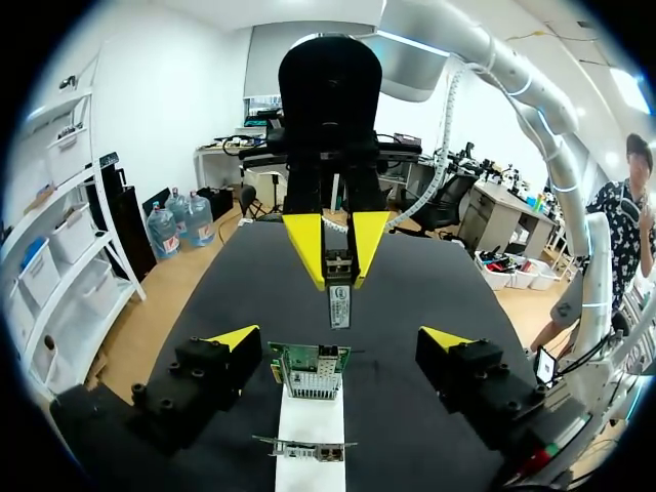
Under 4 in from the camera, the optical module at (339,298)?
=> No.
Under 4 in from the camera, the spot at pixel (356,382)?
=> No.
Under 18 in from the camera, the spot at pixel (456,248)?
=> No.
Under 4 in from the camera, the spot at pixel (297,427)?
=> No.
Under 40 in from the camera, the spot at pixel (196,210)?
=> No.
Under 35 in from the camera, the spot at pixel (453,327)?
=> Yes.
